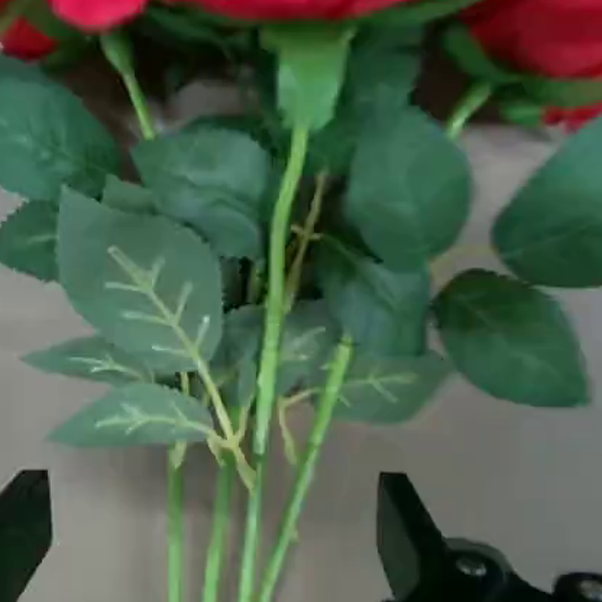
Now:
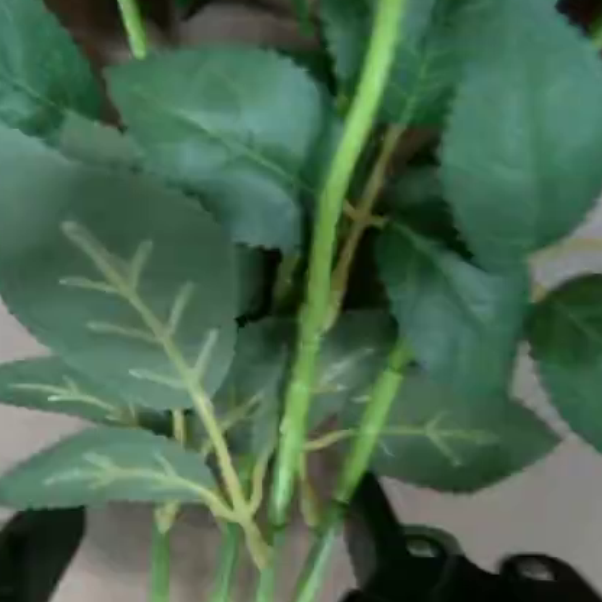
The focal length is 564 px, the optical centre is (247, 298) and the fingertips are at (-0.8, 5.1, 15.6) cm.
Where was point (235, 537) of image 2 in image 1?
[228, 466]
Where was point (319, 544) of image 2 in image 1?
[300, 475]
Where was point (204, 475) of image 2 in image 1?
[206, 417]
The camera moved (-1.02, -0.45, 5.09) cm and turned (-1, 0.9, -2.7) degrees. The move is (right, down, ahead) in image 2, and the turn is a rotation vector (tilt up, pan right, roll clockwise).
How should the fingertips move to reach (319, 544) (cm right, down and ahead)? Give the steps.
In image 1: (300, 475)
Lens distortion: small
With the camera's turn undone = (300, 475) rotated by (1, -0.9, 2.7) degrees = (283, 466)
Disparity in y = 466 - 544 = -78 px
Pixels from centre = 466 - 298 = 168 px
Depth = (focal length * move down - pixels from centre * move ahead) / disparity = (564 * (-0.45) - 168 * 5.09) / (-78) = (-253.8 - 855.12) / (-78) = -1108.92 / (-78) = 14.2 cm
Right of the camera = (x - centre x) * depth / focal length = (319 - 247) * 14.2 / 564 = 1.8 cm
Down from the camera = (y - centre y) * depth / focal length = (544 - 298) * 14.2 / 564 = 6.2 cm
From the fingertips = (right, down, depth) - fingertips = (1.8, 6.2, 14.2) - (-0.8, 5.1, 15.6) = (2.6, 1.1, -1.4) cm
Between the fingers? maybe
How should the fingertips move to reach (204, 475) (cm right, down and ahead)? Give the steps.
In image 1: (206, 417)
Lens distortion: small
With the camera's turn undone = (206, 417) rotated by (1, -0.9, 2.7) degrees = (192, 405)
Disparity in y = 405 - 475 = -70 px
Pixels from centre = 405 - 298 = 107 px
Depth = (focal length * move down - pixels from centre * move ahead) / disparity = (564 * (-0.45) - 107 * 5.09) / (-70) = (-253.8 - 544.63) / (-70) = -798.43 / (-70) = 11.4 cm
Right of the camera = (x - centre x) * depth / focal length = (204 - 247) * 11.4 / 564 = -0.9 cm
Down from the camera = (y - centre y) * depth / focal length = (475 - 298) * 11.4 / 564 = 3.6 cm
From the fingertips = (right, down, depth) - fingertips = (-0.9, 3.6, 11.4) - (-0.8, 5.1, 15.6) = (-0.1, -1.5, -4.2) cm
Between the fingers? no
